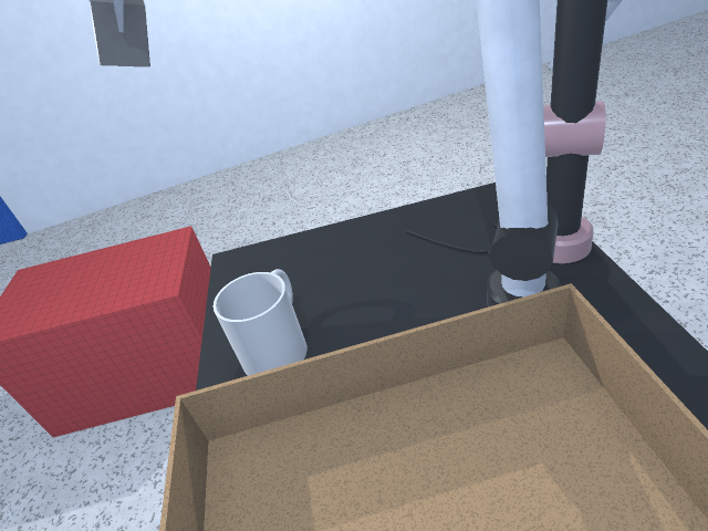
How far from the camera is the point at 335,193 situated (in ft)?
7.814

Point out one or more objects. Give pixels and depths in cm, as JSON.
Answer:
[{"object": "block", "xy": [117, 41], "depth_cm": 51.1}, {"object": "mug", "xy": [263, 331], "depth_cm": 50.2}]

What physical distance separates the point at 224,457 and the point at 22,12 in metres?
2.555

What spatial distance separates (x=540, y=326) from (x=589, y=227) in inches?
7.24

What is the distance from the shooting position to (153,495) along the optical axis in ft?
4.169

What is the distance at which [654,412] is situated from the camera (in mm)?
388

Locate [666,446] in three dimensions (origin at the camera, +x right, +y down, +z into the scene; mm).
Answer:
(251, 145, 384)

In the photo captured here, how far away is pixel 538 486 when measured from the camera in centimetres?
40.0

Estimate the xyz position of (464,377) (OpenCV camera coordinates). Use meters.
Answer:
(0.114, 0.117, 0.498)

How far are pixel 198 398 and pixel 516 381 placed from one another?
313 mm

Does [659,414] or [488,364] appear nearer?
[659,414]

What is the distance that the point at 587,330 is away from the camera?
0.458m

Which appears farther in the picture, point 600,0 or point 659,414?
point 600,0

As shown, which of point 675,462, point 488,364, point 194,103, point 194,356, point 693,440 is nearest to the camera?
point 693,440

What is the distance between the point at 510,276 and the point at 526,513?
0.737 feet

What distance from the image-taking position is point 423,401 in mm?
485

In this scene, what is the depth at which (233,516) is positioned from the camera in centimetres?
42.8

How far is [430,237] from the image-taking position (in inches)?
27.85
